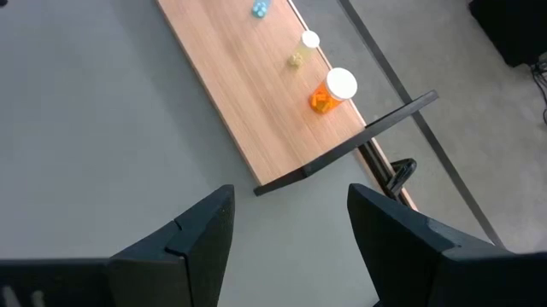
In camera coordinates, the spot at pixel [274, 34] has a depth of 0.433 m.
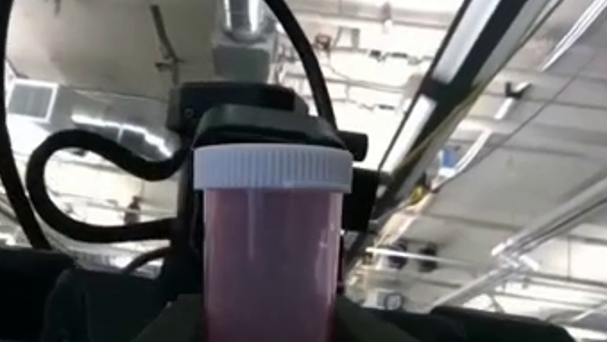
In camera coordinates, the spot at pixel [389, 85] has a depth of 2.775 m.
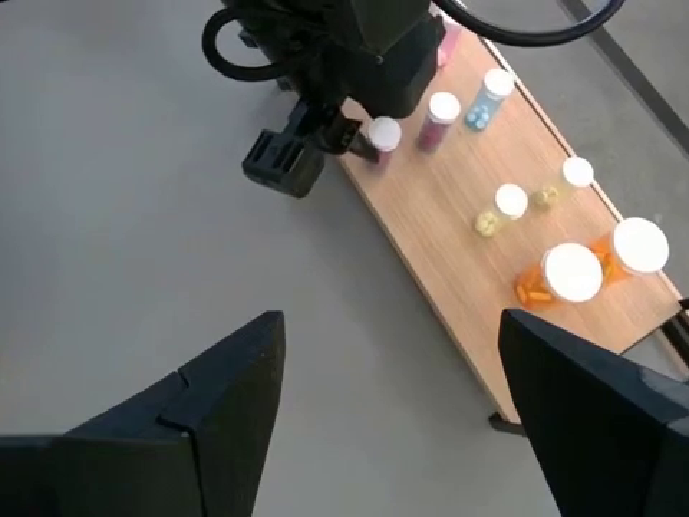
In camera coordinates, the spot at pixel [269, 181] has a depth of 0.306 m.
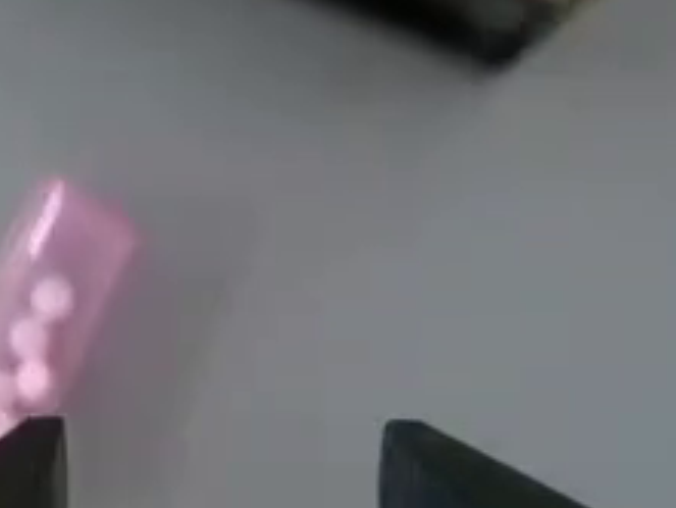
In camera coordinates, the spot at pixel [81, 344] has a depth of 0.187 m.
